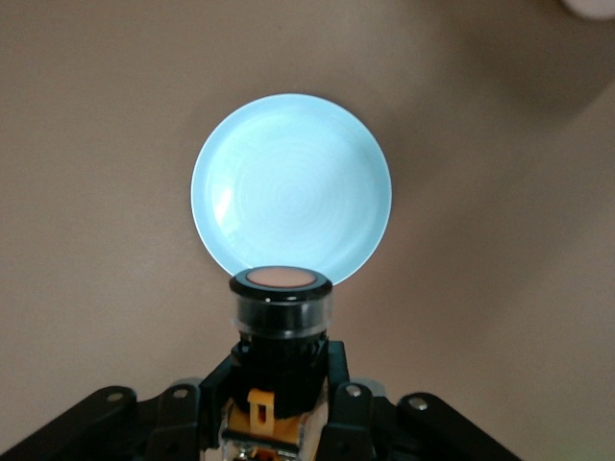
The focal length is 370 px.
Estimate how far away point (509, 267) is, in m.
0.396
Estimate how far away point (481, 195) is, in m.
0.379
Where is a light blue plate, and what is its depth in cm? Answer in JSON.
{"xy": [291, 180], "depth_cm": 35.6}
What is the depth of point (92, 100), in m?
0.336
